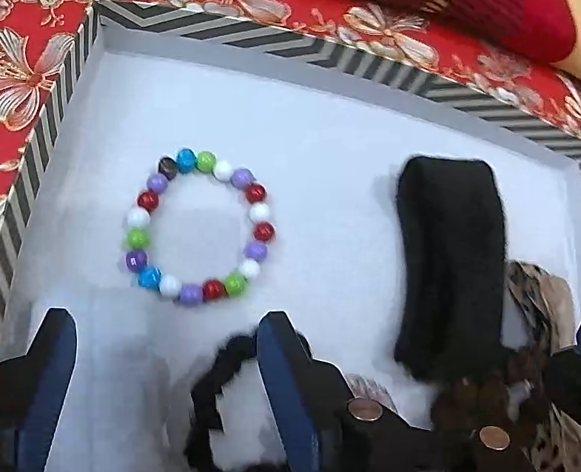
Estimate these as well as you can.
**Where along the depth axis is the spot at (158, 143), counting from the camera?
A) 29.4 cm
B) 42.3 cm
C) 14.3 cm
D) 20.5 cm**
D)

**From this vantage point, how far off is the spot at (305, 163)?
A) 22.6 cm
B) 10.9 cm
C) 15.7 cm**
A)

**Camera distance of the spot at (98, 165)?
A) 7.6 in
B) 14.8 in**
A)

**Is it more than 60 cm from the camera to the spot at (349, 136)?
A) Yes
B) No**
B)

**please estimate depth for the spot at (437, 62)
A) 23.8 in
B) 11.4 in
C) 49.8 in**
B)

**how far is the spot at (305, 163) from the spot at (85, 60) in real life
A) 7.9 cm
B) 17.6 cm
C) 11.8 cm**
C)

